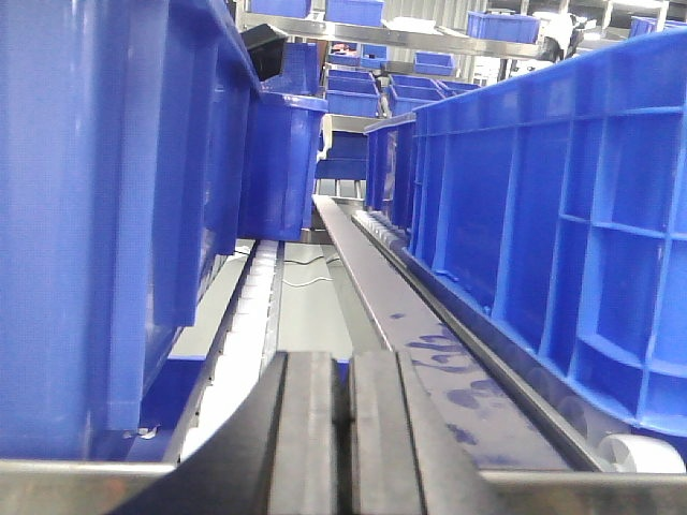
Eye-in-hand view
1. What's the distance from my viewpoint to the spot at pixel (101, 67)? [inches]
6.4 in
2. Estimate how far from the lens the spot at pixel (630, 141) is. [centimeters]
22.6 cm
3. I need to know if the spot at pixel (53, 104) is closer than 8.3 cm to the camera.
No
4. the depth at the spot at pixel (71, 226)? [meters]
0.162 m
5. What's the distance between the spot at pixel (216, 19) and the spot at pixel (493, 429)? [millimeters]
230 mm
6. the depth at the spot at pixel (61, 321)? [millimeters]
166 mm
